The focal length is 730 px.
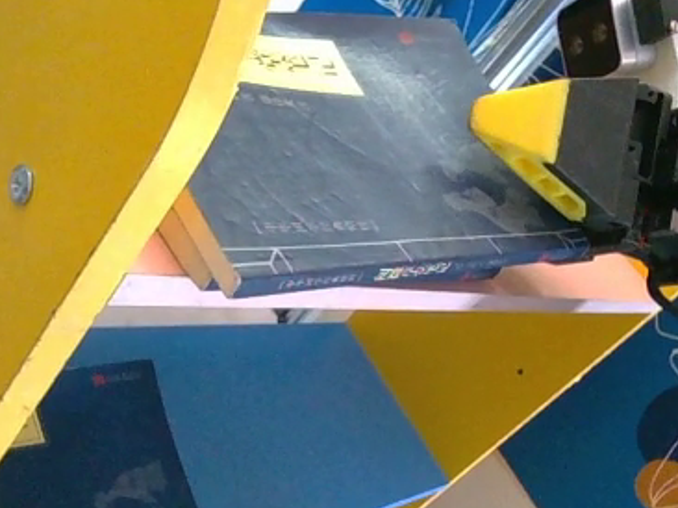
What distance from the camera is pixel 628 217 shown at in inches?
11.36

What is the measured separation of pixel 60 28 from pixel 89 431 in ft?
0.975

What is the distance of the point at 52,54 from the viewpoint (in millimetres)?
192

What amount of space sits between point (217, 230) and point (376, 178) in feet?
0.249

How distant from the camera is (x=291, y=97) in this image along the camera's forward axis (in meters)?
0.264

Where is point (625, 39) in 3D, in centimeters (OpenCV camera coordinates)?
(13.0, -9.7, 33.0)

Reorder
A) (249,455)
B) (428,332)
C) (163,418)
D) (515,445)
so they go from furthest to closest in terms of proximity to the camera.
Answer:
1. (515,445)
2. (428,332)
3. (249,455)
4. (163,418)

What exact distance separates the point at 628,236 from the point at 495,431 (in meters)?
0.386

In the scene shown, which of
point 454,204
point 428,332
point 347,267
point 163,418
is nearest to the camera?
point 347,267

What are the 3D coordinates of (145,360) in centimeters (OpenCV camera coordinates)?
(-12.3, 6.8, 47.1)

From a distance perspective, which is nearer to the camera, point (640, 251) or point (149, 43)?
point (149, 43)

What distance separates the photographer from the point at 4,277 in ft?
0.663

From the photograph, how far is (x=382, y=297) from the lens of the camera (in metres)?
0.271

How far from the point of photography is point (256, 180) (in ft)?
0.742

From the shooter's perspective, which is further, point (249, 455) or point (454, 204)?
point (249, 455)

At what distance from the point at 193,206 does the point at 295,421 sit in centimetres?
42.0

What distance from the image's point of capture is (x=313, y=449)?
0.587 metres

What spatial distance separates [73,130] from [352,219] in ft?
0.296

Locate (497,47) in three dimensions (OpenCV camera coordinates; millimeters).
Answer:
(175, -225, 809)

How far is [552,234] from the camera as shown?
29.5cm

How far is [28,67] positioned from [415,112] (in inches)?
5.84

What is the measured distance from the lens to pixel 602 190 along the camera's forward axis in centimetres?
28.2

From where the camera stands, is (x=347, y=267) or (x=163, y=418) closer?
(x=347, y=267)
